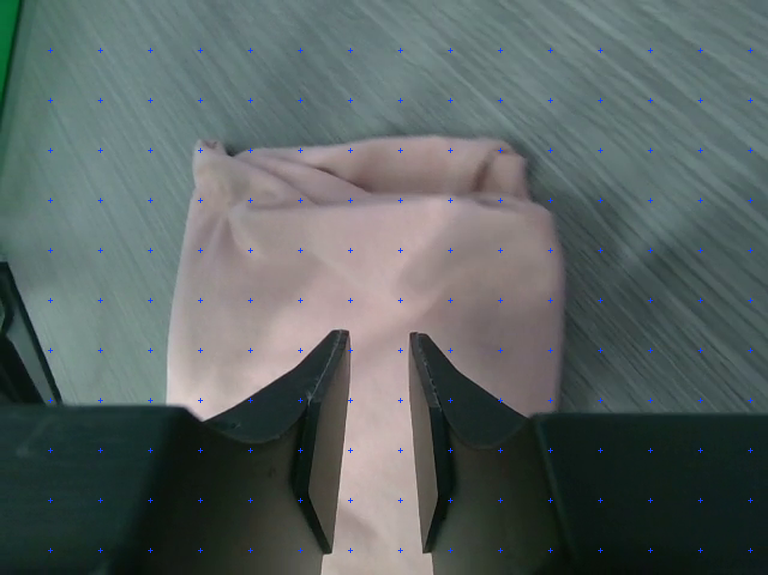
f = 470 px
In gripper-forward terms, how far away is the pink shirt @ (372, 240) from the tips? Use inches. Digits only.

2.1

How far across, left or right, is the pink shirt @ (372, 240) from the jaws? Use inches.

0.1 left

